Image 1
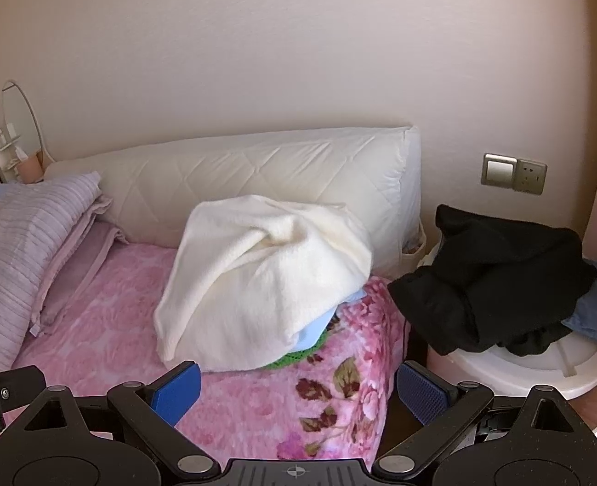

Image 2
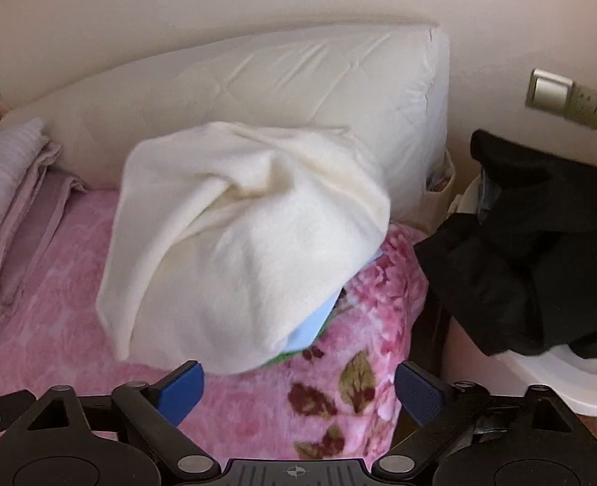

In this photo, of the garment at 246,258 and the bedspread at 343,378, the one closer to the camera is the garment.
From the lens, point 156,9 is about 0.580 m away.
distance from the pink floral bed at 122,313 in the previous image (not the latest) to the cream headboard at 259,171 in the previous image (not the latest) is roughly 0.491 m
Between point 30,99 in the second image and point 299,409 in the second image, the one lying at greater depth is point 30,99 in the second image.
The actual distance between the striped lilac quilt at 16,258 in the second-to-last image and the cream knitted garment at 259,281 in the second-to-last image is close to 0.694 m.
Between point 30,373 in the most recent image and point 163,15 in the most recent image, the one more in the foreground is point 30,373 in the most recent image.
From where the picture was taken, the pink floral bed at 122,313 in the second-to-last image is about 0.780 m away.
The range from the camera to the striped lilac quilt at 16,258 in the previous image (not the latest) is 0.680 m.
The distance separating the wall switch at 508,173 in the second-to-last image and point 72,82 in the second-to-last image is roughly 1.452 m.
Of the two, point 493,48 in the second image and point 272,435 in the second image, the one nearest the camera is point 272,435 in the second image.
